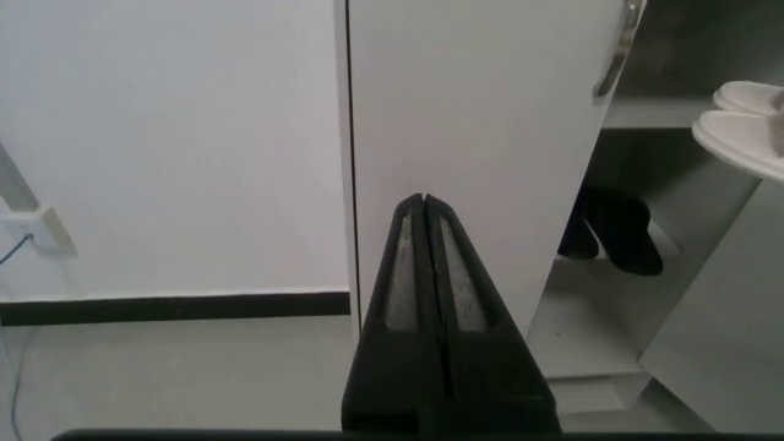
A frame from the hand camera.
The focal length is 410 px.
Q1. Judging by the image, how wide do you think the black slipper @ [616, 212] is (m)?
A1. Looks like 0.073 metres.

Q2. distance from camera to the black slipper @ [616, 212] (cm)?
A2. It's about 57.9 centimetres away.

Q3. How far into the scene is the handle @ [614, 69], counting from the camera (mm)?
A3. I'd estimate 317 millimetres.

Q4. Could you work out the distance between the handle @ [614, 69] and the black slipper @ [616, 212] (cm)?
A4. ~32.0 centimetres

